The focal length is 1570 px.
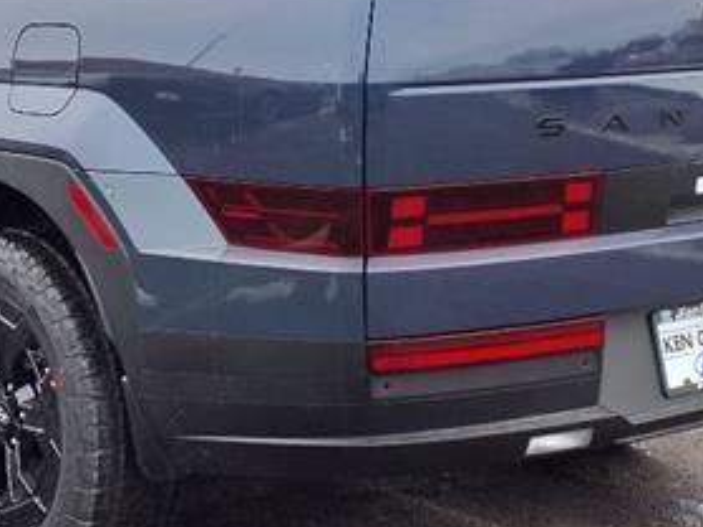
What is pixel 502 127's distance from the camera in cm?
302

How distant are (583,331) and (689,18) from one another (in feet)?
2.24

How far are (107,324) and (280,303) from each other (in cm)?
47

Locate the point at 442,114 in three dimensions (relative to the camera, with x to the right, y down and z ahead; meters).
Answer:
(0.17, -0.28, 2.95)

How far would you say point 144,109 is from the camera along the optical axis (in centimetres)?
321

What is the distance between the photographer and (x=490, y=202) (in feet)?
10.0

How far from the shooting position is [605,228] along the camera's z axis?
10.5ft

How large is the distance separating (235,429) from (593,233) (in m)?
0.82

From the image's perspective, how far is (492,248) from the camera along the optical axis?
3072 mm

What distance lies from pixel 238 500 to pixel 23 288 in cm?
113

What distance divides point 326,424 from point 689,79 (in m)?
1.02

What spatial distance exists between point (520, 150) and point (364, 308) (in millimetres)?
428

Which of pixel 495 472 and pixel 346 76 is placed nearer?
pixel 346 76

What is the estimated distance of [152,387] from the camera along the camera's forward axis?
327cm

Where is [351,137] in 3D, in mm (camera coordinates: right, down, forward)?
(0, -235, 2936)

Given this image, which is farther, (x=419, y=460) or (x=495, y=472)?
(x=495, y=472)

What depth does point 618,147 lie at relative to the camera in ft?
10.4

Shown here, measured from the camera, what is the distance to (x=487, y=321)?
3.07m

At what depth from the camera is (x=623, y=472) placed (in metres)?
4.58

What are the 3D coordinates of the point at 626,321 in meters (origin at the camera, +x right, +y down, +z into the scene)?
(0.56, 0.12, 3.27)

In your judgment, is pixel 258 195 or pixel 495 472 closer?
pixel 258 195
